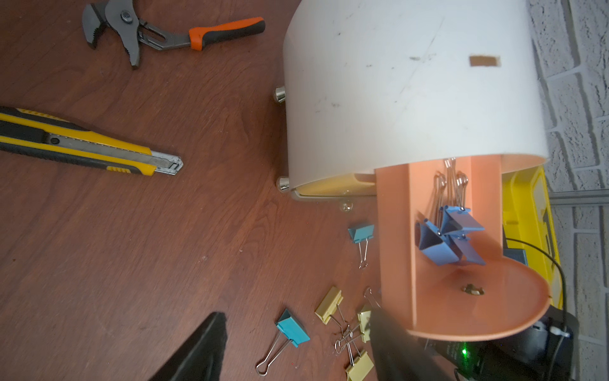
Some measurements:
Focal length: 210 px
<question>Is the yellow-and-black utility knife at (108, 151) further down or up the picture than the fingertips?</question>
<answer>up</answer>
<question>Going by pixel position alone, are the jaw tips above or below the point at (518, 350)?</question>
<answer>above</answer>
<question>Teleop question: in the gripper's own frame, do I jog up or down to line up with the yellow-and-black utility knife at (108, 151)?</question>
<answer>up</answer>
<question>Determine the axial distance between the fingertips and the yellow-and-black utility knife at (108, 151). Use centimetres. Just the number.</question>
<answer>14.1</answer>
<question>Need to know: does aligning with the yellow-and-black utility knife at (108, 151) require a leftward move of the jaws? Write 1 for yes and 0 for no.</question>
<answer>1</answer>
